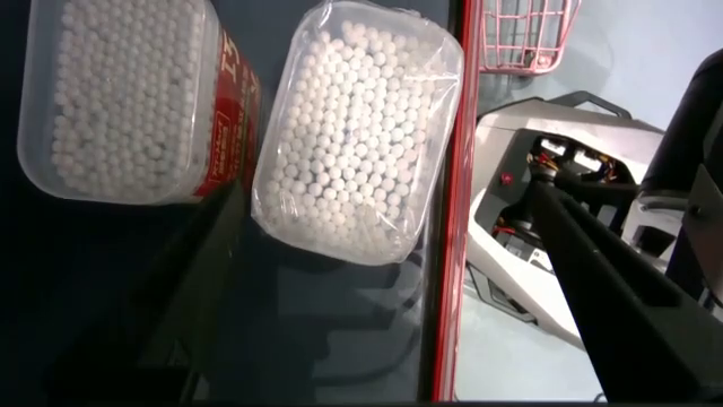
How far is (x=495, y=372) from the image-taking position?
113.3 centimetres

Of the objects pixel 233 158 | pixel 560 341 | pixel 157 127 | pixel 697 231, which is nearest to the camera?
pixel 157 127

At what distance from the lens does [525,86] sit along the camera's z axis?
46.55 inches

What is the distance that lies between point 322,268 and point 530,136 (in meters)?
0.944

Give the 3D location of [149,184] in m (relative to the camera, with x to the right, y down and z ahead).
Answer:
(-0.072, -0.010, 0.127)

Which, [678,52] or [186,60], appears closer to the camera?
[186,60]

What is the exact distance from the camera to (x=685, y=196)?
1.166ft

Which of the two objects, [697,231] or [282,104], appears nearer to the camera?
[282,104]

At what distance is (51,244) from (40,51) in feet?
0.429

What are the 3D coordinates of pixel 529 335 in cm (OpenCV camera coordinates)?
(53.0, 38.3, 114.7)

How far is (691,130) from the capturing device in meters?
0.382

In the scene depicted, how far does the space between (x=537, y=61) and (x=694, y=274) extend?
3.351ft

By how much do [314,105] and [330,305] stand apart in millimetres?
122

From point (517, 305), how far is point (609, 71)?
0.840 m

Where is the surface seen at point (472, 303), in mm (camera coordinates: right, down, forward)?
(342, 275, 1114)

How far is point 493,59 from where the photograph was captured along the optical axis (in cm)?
115.0

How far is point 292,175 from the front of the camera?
5.10 inches

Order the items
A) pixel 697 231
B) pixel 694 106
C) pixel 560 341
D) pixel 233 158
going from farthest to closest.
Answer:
pixel 560 341
pixel 694 106
pixel 697 231
pixel 233 158

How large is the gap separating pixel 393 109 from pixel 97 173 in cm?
10.4

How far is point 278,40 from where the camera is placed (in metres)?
0.208

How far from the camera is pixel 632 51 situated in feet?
3.974

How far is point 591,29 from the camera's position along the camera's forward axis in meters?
1.192

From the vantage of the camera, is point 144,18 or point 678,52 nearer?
point 144,18
